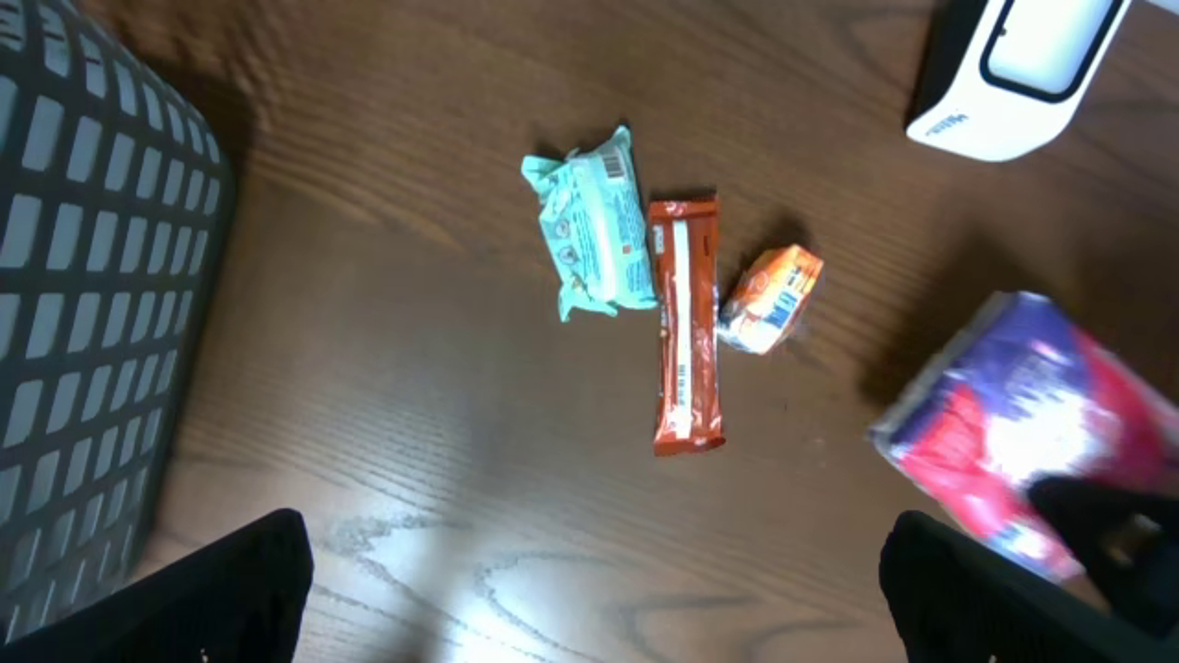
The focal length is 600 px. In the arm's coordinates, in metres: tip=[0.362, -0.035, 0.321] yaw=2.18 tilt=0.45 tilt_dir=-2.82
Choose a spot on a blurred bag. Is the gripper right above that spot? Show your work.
Blurred bag: at (1032, 433)
Going straight down, the gripper lands at: (529, 366)
Error right in the picture ≈ 0.310 m
Error up in the picture ≈ -0.036 m
Picture right, in the arm's axes = (cos(yaw), sin(yaw)) = (cos(2.18), sin(2.18)) = (-0.572, 0.820)
Picture up, in the arm's axes = (-sin(yaw), cos(yaw)) = (-0.820, -0.572)
Move = error right * picture right + error up * picture up = 0.310 * (-0.572, 0.820) + (-0.036) * (-0.820, -0.572) = (-0.148, 0.275) m
New position = tip + move = (0.362, -0.035) + (-0.148, 0.275) = (0.214, 0.240) m
Distance to move = sqrt((-0.148)^2 + 0.275^2) = 0.312 m
Lined up (within 0.02 m)? 0.312 >= 0.02, so no
